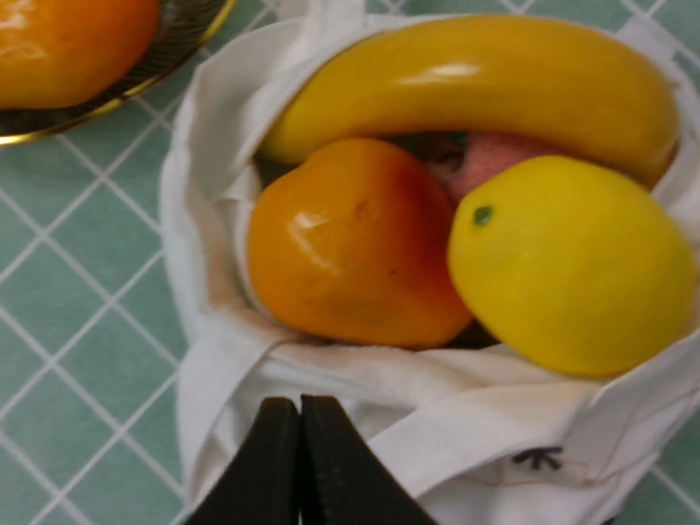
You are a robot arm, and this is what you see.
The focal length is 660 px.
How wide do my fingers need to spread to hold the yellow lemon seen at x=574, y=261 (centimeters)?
Probably around 7.9 cm.
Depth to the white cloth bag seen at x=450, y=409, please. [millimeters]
226 mm from the camera.
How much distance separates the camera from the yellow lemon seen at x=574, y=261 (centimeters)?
Its depth is about 20.7 cm.
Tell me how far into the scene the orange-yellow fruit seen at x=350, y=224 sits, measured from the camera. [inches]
Somewhere near 9.3 in.
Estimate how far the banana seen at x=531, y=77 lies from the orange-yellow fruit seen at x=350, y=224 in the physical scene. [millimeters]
That's roughly 79 mm.
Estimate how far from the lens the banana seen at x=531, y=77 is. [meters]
I'd say 0.228 m.
